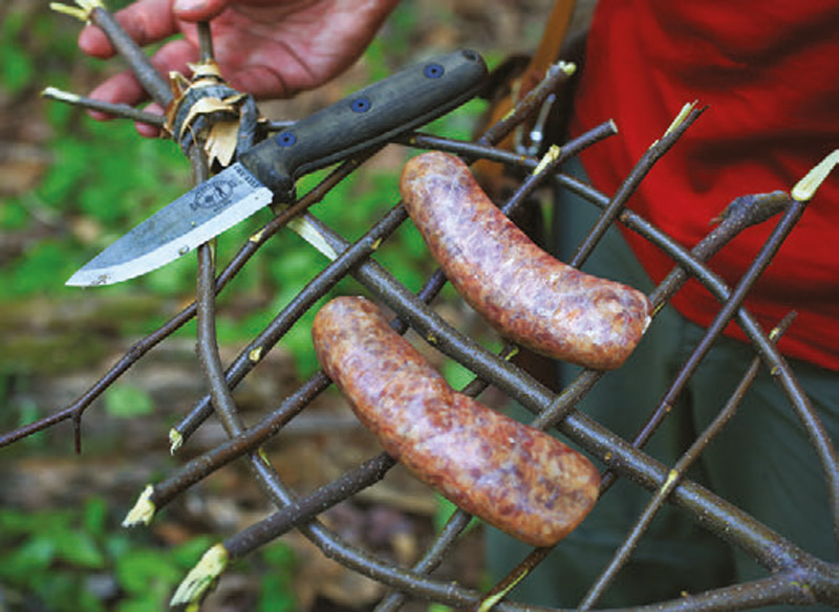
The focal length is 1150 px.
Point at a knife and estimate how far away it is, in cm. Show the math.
Position in the image: (289, 164)
Opposite edges: (66, 283), (478, 57)
Size in pixels = √((478 − 66)² + (283 − 57)²) = 470 px
Actual size ≈ 23.1 cm
Distance = focal length × actual size ÷ size in pixels = 1150 × 23.1 ÷ 470 = 56.5 cm
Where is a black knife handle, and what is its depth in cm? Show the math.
Position in the image: (367, 117)
Opposite edges: (252, 172), (485, 65)
Size in pixels = √((485 − 252)² + (172 − 65)²) = 256 px
Actual size ≈ 12.9 cm
Distance = focal length × actual size ÷ size in pixels = 1150 × 12.9 ÷ 256 = 57.9 cm
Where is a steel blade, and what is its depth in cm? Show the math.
Position in the image: (177, 228)
Opposite edges: (72, 285), (259, 182)
Size in pixels = √((259 − 72)² + (285 − 182)²) = 213 px
Actual size ≈ 10.3 cm
Distance = focal length × actual size ÷ size in pixels = 1150 × 10.3 ÷ 213 = 55.6 cm
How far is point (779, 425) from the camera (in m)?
0.598
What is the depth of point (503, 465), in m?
0.476
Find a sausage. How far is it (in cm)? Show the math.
Position in the image: (452, 431)
Opposite edges: (314, 324), (576, 525)
Size in pixels = √((576 − 314)² + (525 − 324)²) = 330 px
Actual size ≈ 13.9 cm
Distance = focal length × actual size ÷ size in pixels = 1150 × 13.9 ÷ 330 = 48.4 cm
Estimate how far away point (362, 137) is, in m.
0.576
